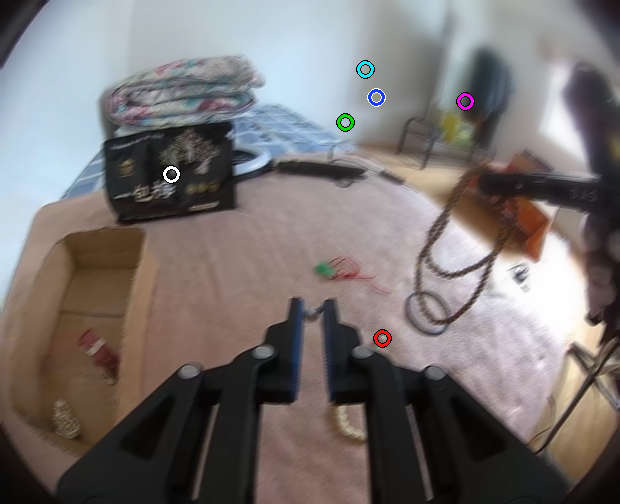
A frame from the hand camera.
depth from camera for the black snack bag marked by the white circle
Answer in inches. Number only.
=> 13.0
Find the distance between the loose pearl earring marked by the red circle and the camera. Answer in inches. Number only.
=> 9.8
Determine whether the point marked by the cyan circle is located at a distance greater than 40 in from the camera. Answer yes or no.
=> yes
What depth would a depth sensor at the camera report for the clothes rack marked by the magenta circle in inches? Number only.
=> 64.5
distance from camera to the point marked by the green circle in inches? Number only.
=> 71.2
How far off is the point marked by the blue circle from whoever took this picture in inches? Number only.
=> 68.3
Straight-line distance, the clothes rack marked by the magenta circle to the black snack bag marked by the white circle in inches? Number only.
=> 98.4
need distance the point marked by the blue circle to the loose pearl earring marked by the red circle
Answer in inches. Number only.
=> 82.0
